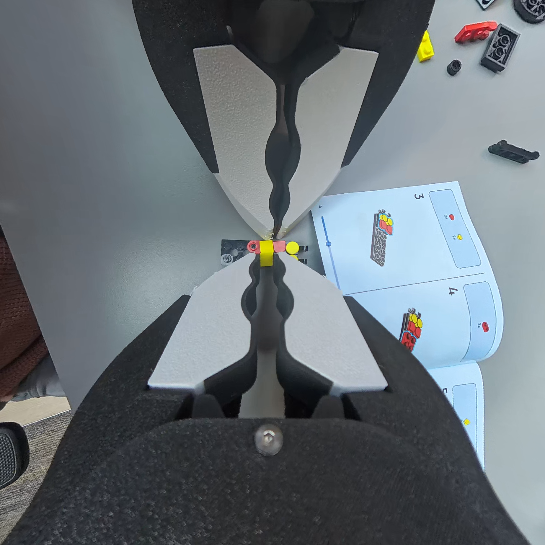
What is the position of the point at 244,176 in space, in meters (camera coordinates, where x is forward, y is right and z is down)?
(0.108, -0.013, -0.043)

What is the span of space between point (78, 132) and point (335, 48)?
152 millimetres

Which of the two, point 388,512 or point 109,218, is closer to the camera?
point 388,512

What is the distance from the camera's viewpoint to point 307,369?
0.07 m

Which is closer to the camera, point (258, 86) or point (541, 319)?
point (258, 86)

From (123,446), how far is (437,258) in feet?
0.57

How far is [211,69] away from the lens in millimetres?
79

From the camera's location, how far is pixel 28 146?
0.14 m

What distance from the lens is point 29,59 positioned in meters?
0.14

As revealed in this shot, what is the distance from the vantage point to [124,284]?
0.484 ft

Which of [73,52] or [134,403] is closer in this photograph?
[134,403]

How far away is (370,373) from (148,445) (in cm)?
5.7

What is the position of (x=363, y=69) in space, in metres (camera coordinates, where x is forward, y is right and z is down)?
(0.085, 0.032, -0.072)

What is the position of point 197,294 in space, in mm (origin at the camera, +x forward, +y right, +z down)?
(94, -30, 9)

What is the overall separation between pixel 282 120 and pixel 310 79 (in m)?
0.07

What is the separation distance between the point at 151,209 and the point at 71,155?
56 mm

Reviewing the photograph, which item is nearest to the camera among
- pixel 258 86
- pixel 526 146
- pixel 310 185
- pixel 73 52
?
pixel 258 86

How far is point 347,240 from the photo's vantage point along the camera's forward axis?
151mm

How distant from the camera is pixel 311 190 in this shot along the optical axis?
11.9cm

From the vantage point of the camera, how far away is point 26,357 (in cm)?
21.5

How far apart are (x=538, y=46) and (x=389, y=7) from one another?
18.7 centimetres

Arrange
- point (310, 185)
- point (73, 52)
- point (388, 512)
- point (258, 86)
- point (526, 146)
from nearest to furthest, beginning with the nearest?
point (388, 512), point (258, 86), point (310, 185), point (73, 52), point (526, 146)

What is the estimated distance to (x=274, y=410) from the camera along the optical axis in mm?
157
